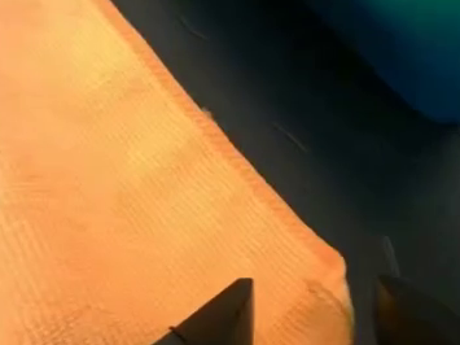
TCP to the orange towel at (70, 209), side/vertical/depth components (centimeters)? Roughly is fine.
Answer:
7 to the left, 1 up, 3 forward
